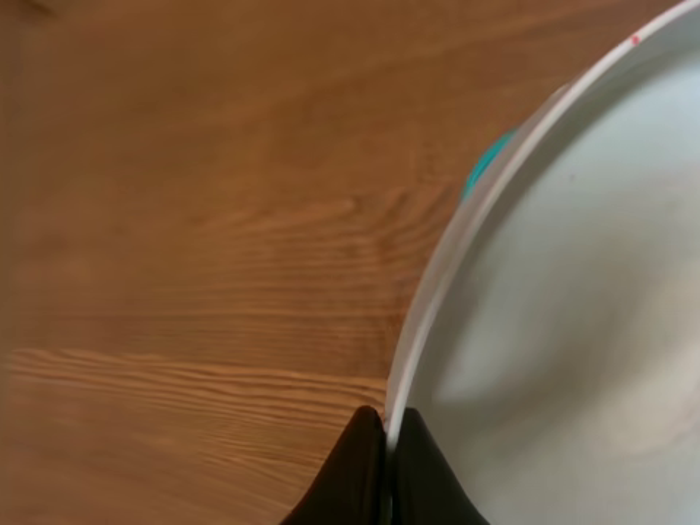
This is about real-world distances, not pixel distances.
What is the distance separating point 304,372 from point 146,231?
21.5 centimetres

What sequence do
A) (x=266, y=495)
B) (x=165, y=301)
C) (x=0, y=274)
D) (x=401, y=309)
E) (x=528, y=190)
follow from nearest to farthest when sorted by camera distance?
1. (x=528, y=190)
2. (x=401, y=309)
3. (x=266, y=495)
4. (x=165, y=301)
5. (x=0, y=274)

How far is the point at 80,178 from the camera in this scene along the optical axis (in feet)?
1.675

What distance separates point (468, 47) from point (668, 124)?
0.228 metres

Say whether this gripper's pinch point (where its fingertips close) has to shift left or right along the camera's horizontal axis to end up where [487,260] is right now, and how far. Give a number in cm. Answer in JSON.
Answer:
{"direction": "right", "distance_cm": 2.1}

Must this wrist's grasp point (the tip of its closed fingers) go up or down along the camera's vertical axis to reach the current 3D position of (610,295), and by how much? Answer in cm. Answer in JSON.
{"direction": "up", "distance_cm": 2.7}

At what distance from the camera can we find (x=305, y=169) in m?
0.352

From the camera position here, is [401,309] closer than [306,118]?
Yes

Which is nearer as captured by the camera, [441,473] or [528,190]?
[441,473]

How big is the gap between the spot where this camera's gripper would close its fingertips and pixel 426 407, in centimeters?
1.0

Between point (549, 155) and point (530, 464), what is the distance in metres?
0.068

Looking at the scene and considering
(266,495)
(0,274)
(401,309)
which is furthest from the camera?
(0,274)

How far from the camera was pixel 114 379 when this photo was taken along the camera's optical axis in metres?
0.455

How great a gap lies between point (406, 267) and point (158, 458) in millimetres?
281

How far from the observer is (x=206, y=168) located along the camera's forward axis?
0.410 m

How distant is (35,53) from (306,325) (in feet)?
1.662

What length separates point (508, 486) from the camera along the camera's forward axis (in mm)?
104

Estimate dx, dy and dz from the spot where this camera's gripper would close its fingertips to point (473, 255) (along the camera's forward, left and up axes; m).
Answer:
(-0.003, -0.018, 0.035)

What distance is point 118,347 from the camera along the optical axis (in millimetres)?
456

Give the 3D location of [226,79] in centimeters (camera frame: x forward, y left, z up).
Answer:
(40.5, 10.2, 15.3)

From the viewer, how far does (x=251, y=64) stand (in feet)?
1.280

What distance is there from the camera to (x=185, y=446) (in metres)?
0.397

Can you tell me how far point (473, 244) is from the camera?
0.299 ft

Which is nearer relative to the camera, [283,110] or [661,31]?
[661,31]

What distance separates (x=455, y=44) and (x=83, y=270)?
416mm

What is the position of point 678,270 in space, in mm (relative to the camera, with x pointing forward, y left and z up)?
(99, -73, -2)

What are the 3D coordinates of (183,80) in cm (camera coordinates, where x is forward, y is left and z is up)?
(43.5, 14.8, 16.2)
